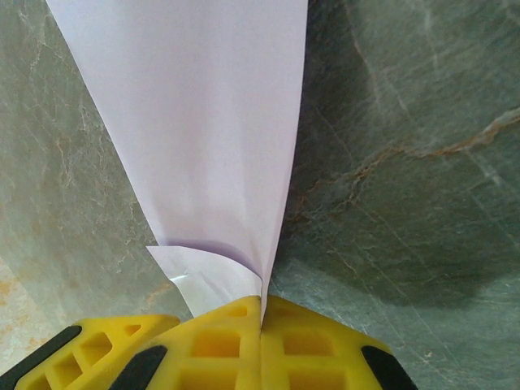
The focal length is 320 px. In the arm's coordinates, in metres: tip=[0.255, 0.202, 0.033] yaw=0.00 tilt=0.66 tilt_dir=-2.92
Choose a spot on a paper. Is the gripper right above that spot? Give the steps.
Paper: at (193, 81)
Spot straight below the gripper: (297, 273)
Offset right in the picture ~ -0.035 m
Offset up in the picture ~ 0.058 m
Picture right, in the arm's axes = (cos(yaw), sin(yaw)) = (cos(0.00), sin(0.00)) = (1.000, 0.000)
Picture up, in the arm's axes = (-sin(yaw), cos(yaw)) = (0.000, 1.000)
Move = offset right * picture right + offset up * picture up = -0.035 * (1.000, 0.000) + 0.058 * (0.000, 1.000) = (-0.035, 0.058) m
New position = tip + move = (0.255, 0.202) + (-0.035, 0.058) = (0.220, 0.260) m
Distance to move = sqrt((-0.035)**2 + 0.058**2) = 0.068 m
Lined up (within 0.02 m)? 0.068 >= 0.02, so no
